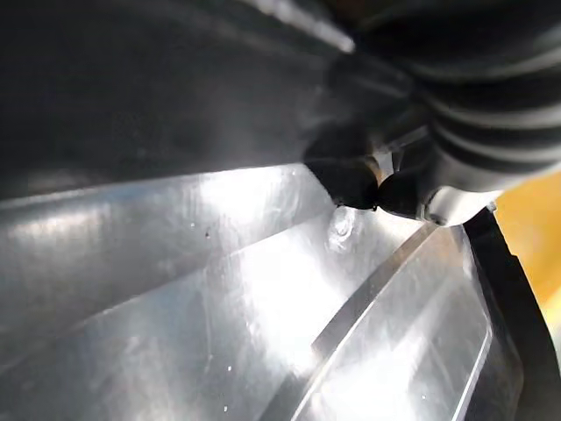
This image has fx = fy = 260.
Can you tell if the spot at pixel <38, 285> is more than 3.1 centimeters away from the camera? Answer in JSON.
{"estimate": true}
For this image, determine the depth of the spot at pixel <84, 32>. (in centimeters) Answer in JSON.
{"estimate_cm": 3.2}
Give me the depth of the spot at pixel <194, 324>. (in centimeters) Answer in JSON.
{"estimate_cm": 6.2}
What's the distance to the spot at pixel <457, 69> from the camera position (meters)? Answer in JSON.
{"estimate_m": 0.043}
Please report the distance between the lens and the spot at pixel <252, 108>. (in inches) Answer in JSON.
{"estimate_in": 2.1}
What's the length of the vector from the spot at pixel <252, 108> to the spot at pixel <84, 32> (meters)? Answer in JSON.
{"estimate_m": 0.028}
